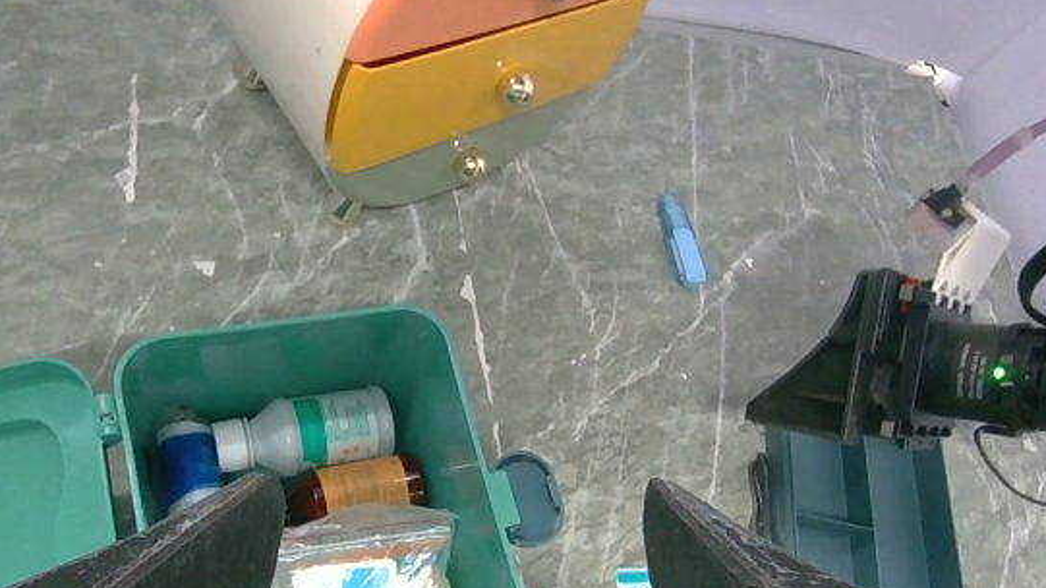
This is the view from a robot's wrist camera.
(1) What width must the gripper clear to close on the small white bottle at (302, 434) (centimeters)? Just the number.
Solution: 3.9
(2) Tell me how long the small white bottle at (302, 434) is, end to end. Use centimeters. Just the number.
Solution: 9.9
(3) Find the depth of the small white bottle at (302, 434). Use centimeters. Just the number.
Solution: 42.4
